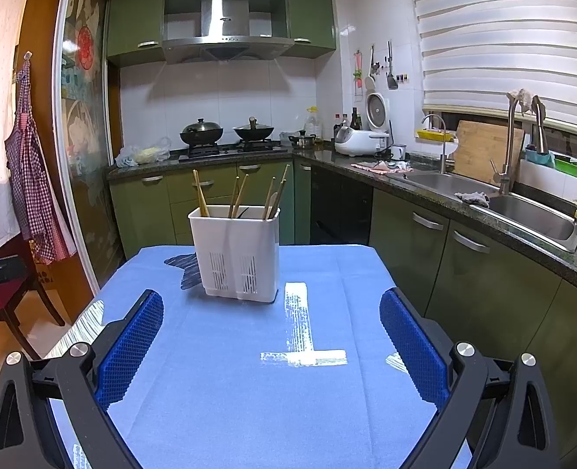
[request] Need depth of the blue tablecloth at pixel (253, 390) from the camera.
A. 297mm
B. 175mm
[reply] A. 297mm
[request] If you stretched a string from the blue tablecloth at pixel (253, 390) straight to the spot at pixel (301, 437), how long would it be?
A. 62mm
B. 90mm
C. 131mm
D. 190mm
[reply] B. 90mm
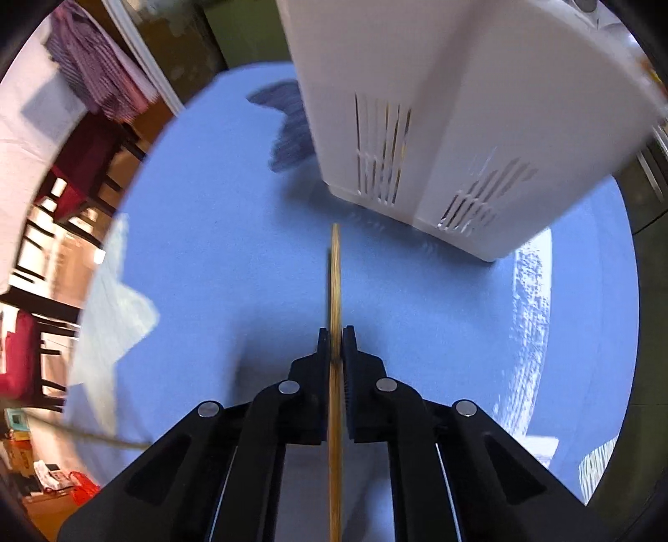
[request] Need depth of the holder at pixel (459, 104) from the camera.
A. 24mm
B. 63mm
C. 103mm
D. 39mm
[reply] B. 63mm
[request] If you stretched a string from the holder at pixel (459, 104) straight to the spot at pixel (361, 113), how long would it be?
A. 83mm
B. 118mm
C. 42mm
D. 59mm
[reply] C. 42mm
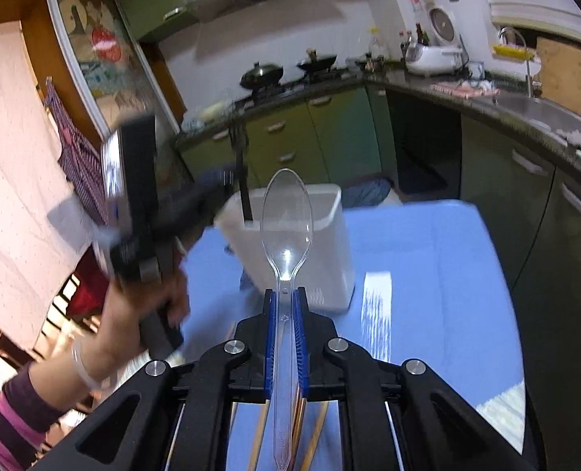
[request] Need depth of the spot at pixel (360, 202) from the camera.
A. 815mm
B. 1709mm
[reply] B. 1709mm
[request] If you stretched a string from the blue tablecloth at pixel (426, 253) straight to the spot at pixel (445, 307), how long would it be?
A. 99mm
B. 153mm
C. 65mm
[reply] A. 99mm
